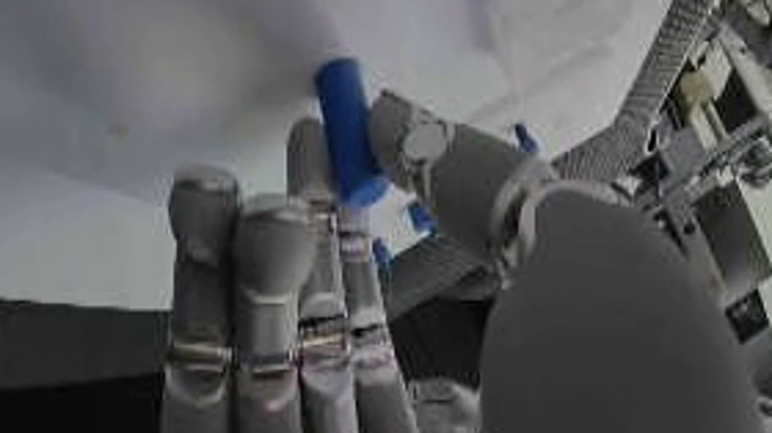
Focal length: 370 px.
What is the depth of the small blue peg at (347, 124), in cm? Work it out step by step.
Real span ~ 4.1 cm
Edge pixels: (333, 63), (366, 205)
Span in pixels = sqrt((366 - 333)**2 + (205 - 63)**2) = 146 px
Depth = focal length * real span / span in pixels = 370 * 4.1 / 146 = 10.4 cm
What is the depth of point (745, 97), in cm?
104.3
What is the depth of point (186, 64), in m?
0.09
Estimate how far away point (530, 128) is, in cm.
24.0
